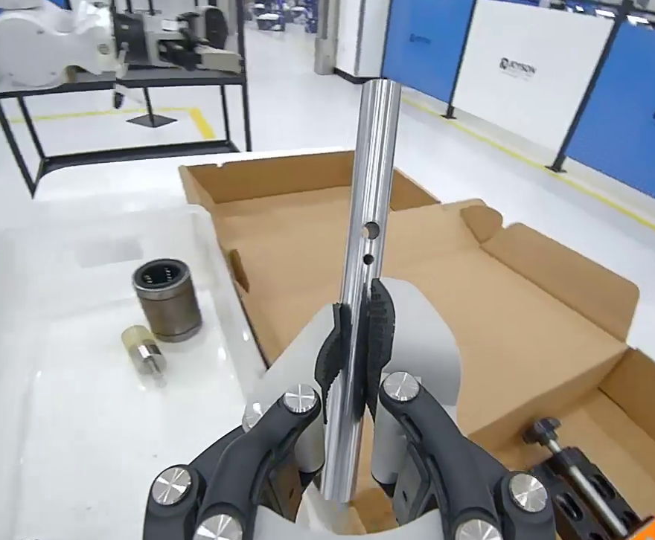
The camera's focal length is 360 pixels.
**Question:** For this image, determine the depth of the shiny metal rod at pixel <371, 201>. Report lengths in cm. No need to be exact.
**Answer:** approx. 12 centimetres

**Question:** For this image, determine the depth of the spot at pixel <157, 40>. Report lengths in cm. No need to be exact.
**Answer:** approx. 47 centimetres

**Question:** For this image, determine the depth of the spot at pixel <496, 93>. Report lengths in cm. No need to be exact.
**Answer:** approx. 312 centimetres

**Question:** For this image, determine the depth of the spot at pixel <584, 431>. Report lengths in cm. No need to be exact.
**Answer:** approx. 30 centimetres

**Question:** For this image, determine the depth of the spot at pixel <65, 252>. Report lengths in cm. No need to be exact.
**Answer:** approx. 38 centimetres

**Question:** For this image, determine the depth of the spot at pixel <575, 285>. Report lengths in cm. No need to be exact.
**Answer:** approx. 36 centimetres

